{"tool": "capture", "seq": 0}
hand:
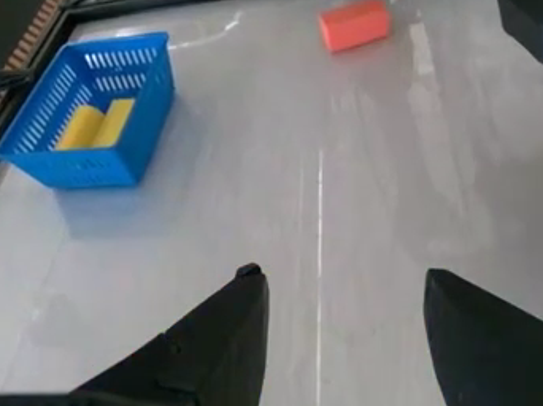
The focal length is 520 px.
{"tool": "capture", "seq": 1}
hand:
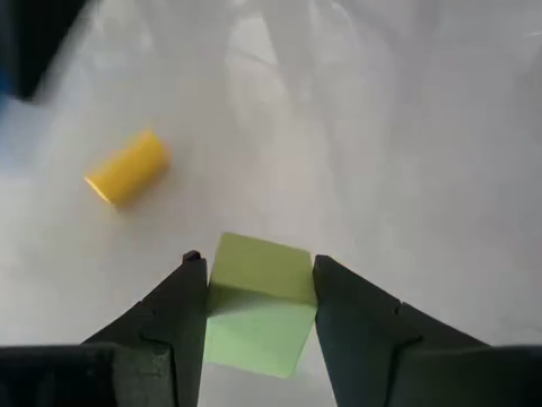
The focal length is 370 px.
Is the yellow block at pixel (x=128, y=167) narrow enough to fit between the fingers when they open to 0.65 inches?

No

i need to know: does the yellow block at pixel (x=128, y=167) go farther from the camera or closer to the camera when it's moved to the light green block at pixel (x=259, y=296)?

Closer

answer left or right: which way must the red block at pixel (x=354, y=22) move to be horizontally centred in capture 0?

Left

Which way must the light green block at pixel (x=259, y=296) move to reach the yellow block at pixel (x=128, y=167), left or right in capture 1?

Left

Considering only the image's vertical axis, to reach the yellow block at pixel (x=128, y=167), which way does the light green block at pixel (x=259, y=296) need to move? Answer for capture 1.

Up

